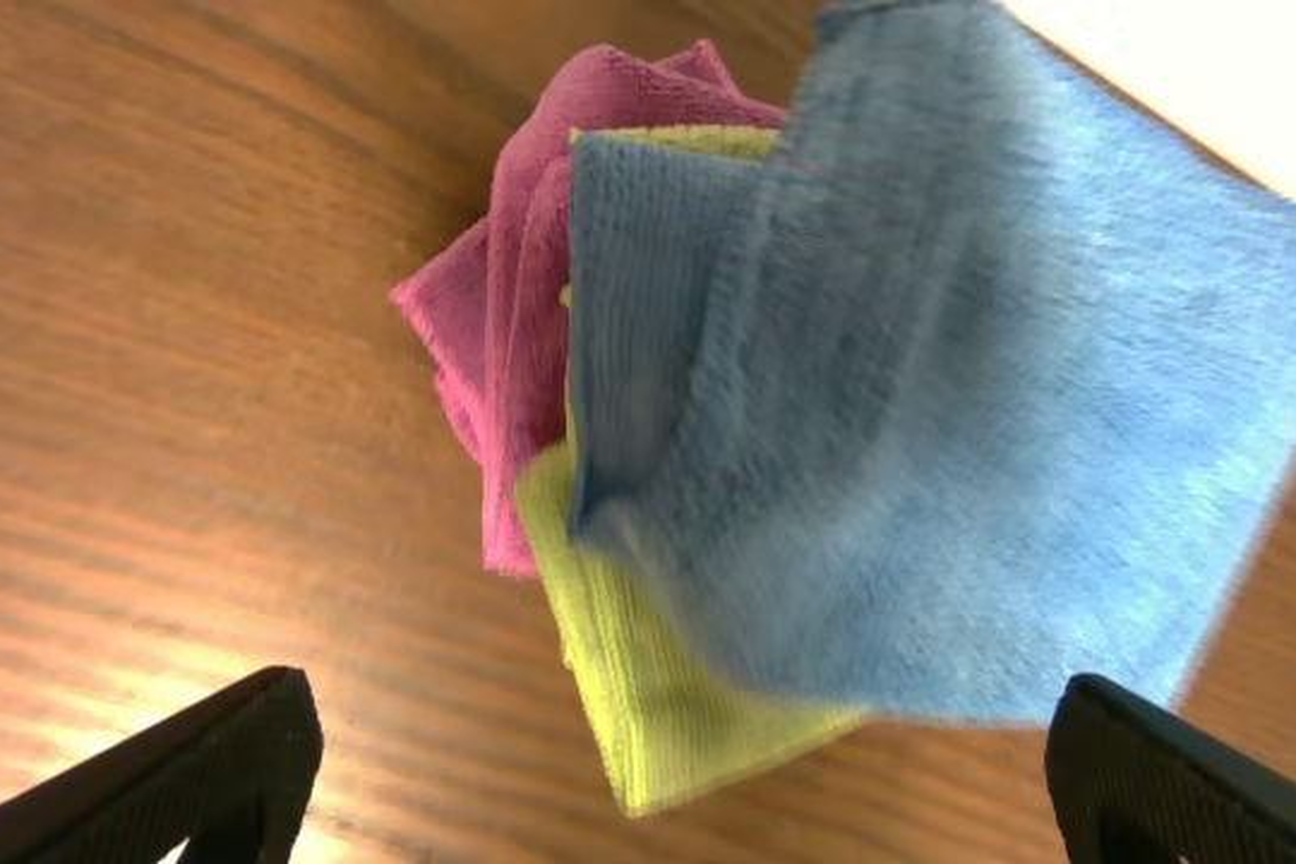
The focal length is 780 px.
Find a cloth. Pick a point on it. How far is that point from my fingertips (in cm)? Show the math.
Where the fingertips would meet: pixel (667, 709), depth: about 9.5 cm
Cloth: pixel (966, 339), depth: about 13.9 cm
Ahead = object depth - fingertip depth = 13.9 - 9.5 = 4.4 cm
Right of the fingertips: about 5.3 cm
Down from the fingertips: about -5.1 cm
Straight-line distance = sqrt(ahead^2 + right^2 + down^2) = sqrt(4.4^2 + 5.3^2 + (-5.1)^2) = 8.6 cm
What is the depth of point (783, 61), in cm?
27.0
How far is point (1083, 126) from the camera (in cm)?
14.4
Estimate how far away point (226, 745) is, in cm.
7.7
